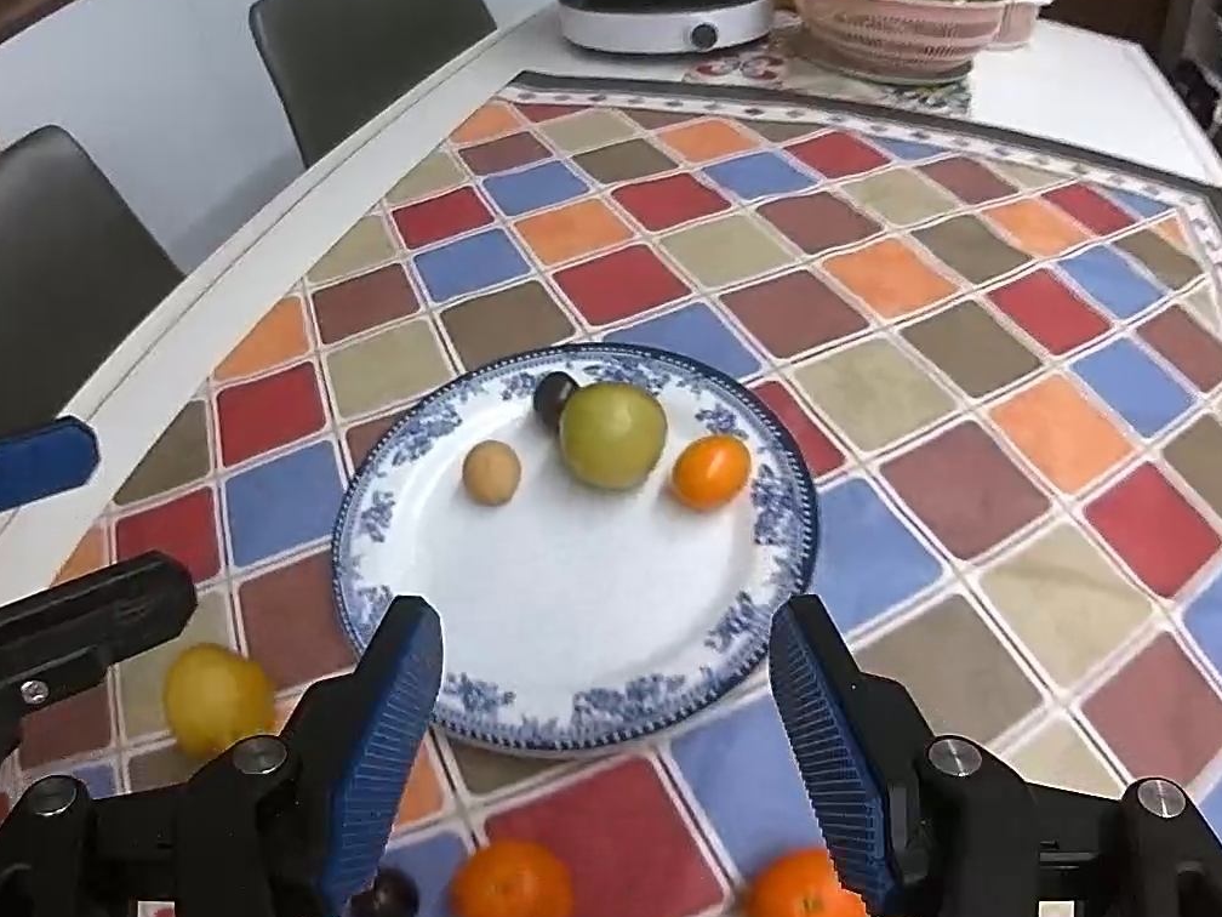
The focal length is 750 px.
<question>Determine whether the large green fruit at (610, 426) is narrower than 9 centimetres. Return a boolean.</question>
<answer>True</answer>
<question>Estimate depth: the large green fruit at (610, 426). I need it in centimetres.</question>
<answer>About 32.0 centimetres.</answer>
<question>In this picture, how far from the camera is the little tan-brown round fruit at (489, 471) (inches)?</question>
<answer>About 13.3 inches.</answer>
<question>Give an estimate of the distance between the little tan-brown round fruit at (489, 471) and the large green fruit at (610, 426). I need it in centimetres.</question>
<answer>About 6.1 centimetres.</answer>
